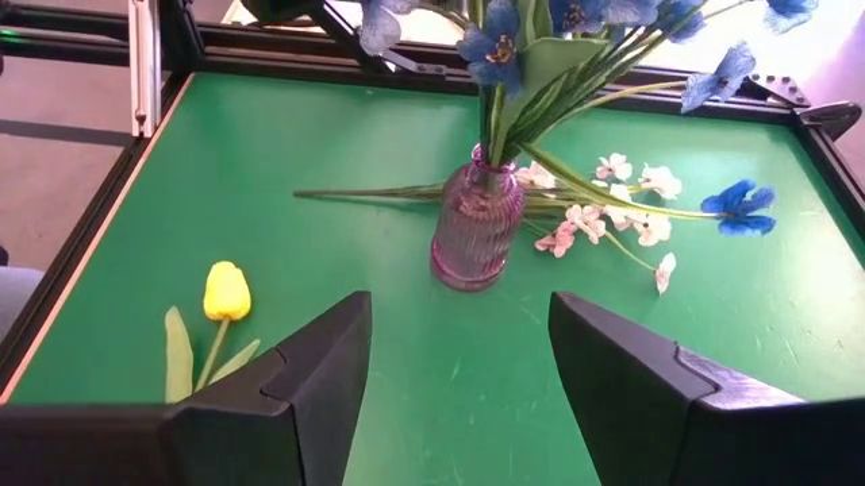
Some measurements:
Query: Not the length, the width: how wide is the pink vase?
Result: I'd say 0.057 metres.
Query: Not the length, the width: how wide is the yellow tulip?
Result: I'd say 0.030 metres.
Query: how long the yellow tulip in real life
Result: Looks like 0.042 metres.
